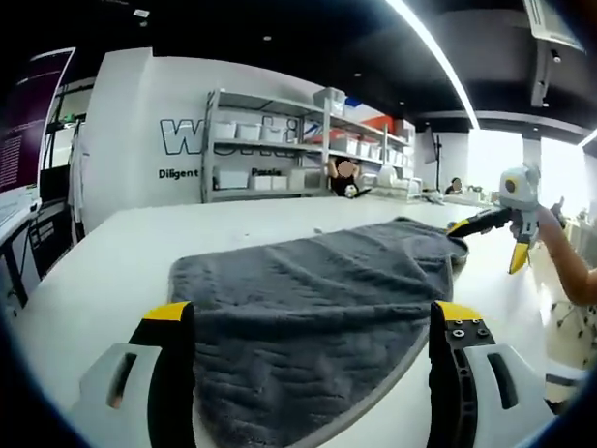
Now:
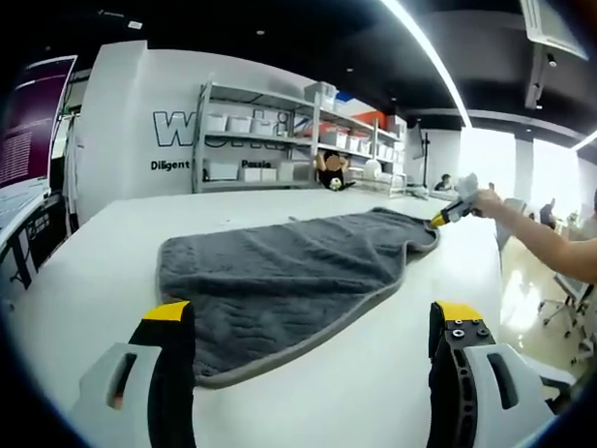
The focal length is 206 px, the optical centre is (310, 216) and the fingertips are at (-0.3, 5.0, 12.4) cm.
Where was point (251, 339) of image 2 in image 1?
[311, 399]
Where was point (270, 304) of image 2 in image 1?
[323, 346]
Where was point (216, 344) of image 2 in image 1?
[267, 412]
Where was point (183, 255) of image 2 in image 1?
[200, 281]
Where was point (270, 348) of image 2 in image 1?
[339, 408]
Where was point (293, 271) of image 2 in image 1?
[338, 298]
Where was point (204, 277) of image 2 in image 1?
[232, 314]
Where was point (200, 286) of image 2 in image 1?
[229, 328]
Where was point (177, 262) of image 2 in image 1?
[194, 290]
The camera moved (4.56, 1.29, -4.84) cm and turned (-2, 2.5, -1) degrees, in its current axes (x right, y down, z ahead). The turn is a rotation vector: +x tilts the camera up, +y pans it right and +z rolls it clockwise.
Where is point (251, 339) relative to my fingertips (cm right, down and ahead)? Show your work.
Same point in image 1: (311, 399)
Lens distortion: too large to triangulate
Estimated depth ~ 15.1 cm
Right of the camera ~ -5.2 cm
Down from the camera ~ 10.7 cm
Offset = (right, down, depth) - fingertips = (-5.2, 10.7, 15.1) - (-0.3, 5.0, 12.4) = (-4.9, 5.7, 2.7) cm
Would the fingertips close on that exact spot? no
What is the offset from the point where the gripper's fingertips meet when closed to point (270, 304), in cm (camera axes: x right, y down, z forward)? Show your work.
Same point in image 1: (323, 346)
Lens distortion: too large to triangulate
Estimated depth ~ 20.6 cm
Right of the camera ~ -4.3 cm
Down from the camera ~ 9.5 cm
Offset = (right, down, depth) - fingertips = (-4.3, 9.5, 20.6) - (-0.3, 5.0, 12.4) = (-4.0, 4.5, 8.2) cm
Would the fingertips close on that exact spot? no
